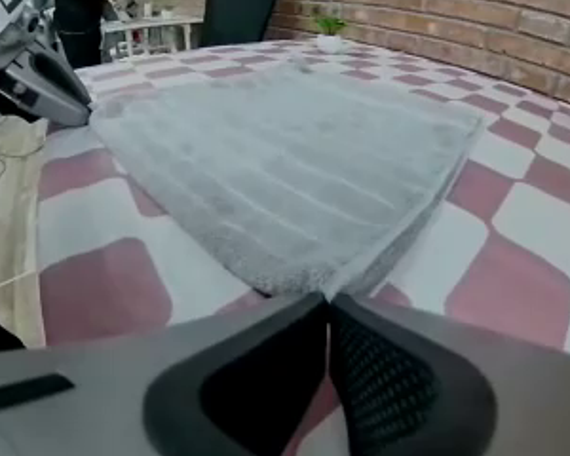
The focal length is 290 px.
How far is the spot at (145, 99) located from the towel at (276, 151), in cm? Just the number.
21.8
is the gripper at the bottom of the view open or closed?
it looks closed, with its fingertips together.
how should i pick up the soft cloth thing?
pinch it by a corner or edge
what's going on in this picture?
a gripper is at the corner of a grey towel laid on a red and white checkered tablecloth, with another robot gripper at the left and a brick wall behind.
